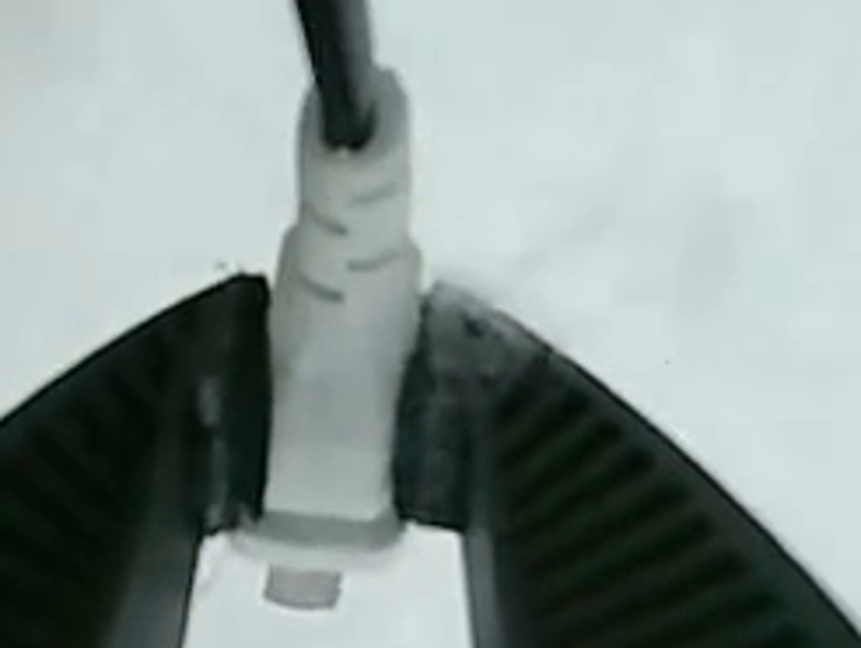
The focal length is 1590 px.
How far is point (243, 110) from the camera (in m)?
0.194
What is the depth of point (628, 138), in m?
0.191
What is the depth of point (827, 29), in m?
0.182
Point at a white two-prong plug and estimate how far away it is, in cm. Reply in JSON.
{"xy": [334, 331], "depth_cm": 12.3}
